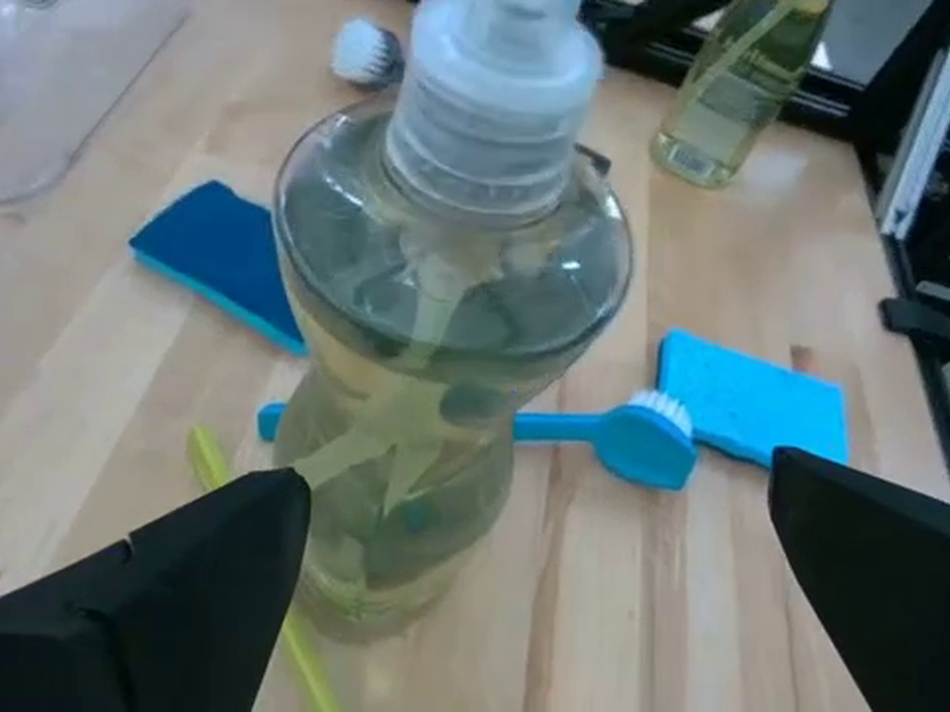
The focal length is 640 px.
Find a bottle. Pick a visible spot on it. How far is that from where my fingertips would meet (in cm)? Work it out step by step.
Where the fingertips would meet: at (533, 474), depth: about 11.0 cm
Bottle: at (452, 337), depth: about 10.0 cm
Ahead = object depth - fingertip depth = 10.0 - 11.0 = -1.0 cm
Right of the fingertips: about -1.4 cm
Down from the fingertips: about -2.3 cm
Straight-line distance = sqrt(ahead^2 + right^2 + down^2) = sqrt((-1.0)^2 + (-1.4)^2 + (-2.3)^2) = 2.9 cm
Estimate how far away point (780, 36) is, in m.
0.384
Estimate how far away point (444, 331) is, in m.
0.100
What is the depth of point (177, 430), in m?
0.276
